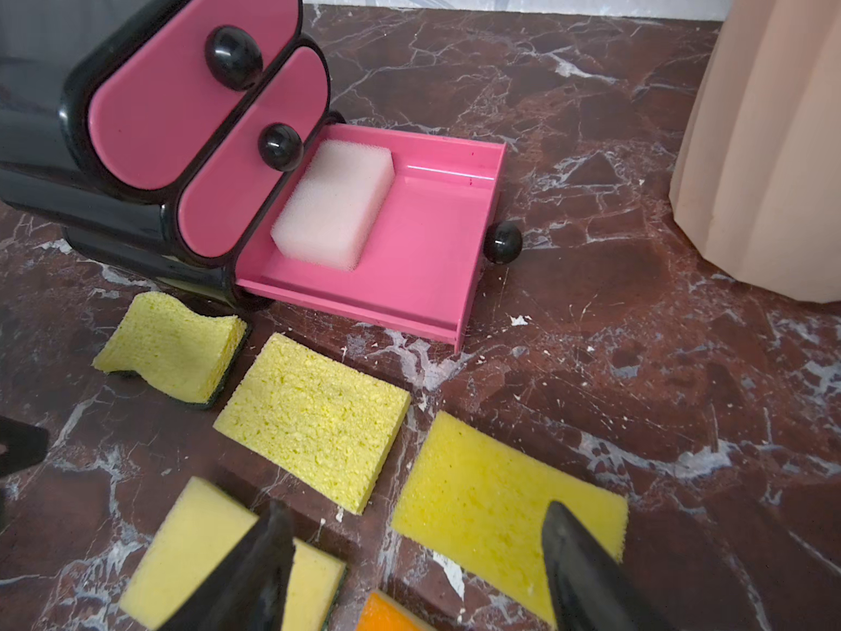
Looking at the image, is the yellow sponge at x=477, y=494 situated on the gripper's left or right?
Right

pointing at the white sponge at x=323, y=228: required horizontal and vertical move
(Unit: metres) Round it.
0.08 meters to the left and 0.01 meters up

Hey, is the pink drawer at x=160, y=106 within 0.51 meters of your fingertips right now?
Yes

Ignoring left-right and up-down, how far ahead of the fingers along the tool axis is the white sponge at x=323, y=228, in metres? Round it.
Approx. 0.23 meters

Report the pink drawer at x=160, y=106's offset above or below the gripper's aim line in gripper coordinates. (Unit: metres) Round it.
0.09 meters up

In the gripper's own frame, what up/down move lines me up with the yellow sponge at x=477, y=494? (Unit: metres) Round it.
0.10 meters down

